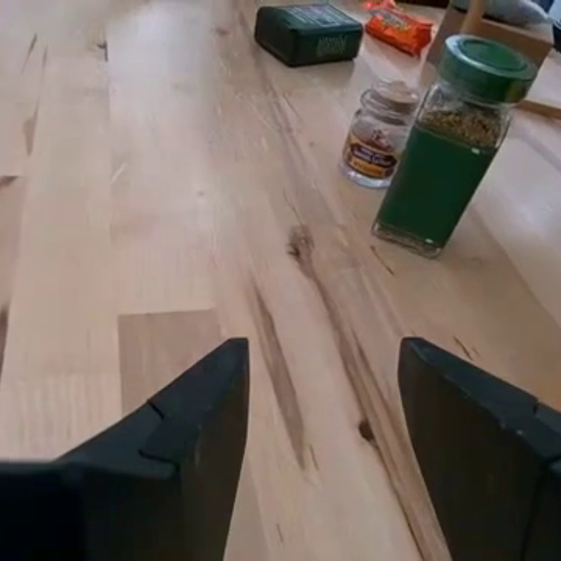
Q1. The green jar: how wide in centimetres? Roughly is fine. Don't use digits.
A1. four centimetres

Q2. How long is the green jar in reality in centimetres? Roughly is fine. Don't use digits.
A2. eleven centimetres

